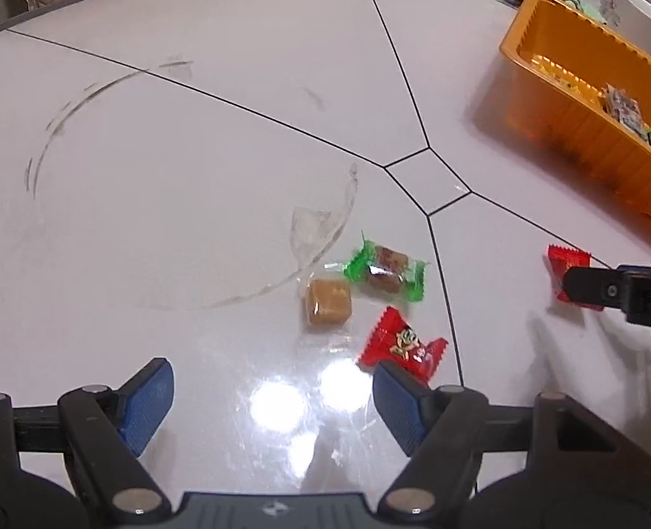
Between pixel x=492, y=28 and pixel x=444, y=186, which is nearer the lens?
pixel x=444, y=186

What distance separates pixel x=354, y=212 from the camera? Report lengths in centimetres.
28.3 cm

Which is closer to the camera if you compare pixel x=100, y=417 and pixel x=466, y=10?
pixel x=100, y=417

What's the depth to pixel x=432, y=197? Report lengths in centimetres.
30.1 cm

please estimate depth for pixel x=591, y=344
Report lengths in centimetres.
26.3 cm

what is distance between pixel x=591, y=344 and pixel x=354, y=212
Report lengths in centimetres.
17.7 cm

